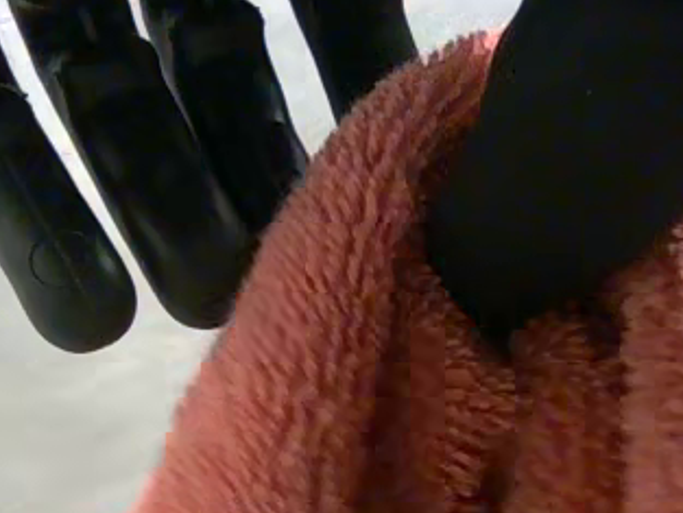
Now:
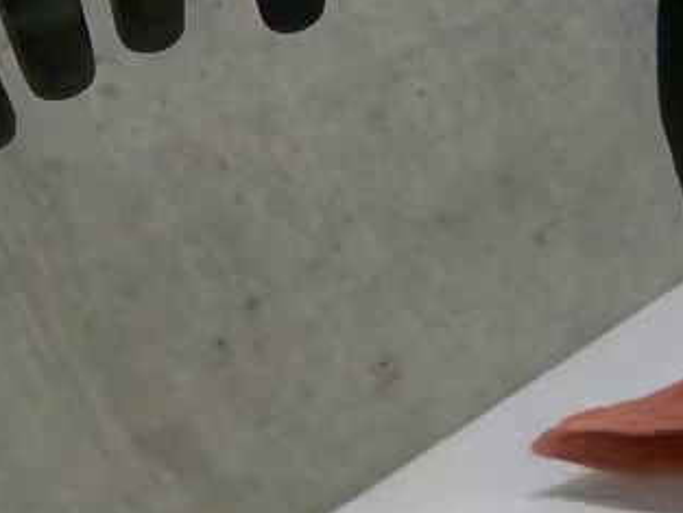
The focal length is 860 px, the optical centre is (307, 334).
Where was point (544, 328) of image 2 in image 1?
out of view
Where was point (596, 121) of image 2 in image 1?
out of view
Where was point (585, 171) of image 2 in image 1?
out of view
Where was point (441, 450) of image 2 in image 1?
out of view
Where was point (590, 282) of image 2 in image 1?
out of view
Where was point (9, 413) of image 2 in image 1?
out of view
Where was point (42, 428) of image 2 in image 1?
out of view
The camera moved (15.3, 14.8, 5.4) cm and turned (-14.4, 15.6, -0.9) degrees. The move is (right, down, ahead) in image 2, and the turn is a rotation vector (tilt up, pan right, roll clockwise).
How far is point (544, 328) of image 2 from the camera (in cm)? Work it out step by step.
Same point in image 1: out of view, so can't triangulate
Estimated depth ≈ 75.0 cm
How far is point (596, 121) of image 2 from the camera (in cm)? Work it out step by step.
Same point in image 1: out of view, so can't triangulate
Estimated depth ≈ 80.3 cm
